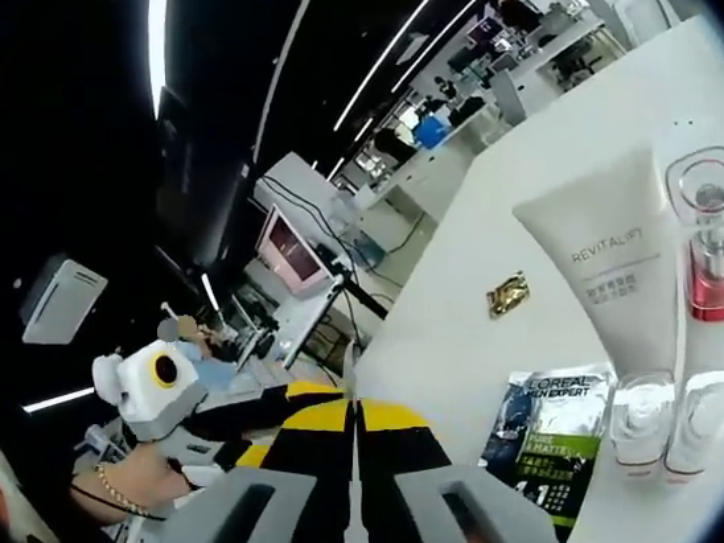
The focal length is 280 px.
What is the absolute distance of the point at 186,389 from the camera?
0.595 feet

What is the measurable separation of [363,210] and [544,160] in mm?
3258

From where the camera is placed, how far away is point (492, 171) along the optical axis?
0.74m

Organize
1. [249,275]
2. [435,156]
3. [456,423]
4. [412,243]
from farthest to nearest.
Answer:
1. [249,275]
2. [412,243]
3. [435,156]
4. [456,423]

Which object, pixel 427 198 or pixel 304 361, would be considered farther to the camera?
pixel 427 198

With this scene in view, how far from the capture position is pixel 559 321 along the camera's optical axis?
0.24m

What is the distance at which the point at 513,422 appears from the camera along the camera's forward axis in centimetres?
20.2

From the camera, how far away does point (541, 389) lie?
0.20m

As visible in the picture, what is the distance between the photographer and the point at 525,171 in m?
0.55

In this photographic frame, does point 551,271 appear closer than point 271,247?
Yes

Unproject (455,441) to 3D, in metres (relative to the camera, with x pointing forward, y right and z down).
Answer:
(0.243, 0.099, 0.179)

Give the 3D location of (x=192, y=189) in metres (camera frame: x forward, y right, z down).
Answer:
(0.643, -0.464, -0.228)

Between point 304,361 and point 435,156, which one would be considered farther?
point 435,156

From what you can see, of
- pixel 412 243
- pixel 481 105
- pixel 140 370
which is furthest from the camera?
pixel 412 243

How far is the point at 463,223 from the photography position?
66.2 centimetres

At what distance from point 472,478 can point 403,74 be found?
576.0 centimetres

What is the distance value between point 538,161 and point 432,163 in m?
2.22

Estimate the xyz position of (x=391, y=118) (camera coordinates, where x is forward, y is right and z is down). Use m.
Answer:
(4.867, 0.596, -3.001)

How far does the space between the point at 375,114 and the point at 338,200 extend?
94.55 inches

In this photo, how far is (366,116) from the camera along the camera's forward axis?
15.922 ft

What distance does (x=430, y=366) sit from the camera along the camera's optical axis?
384 millimetres

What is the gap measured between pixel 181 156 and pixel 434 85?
5355 mm

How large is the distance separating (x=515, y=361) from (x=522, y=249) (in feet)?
0.66
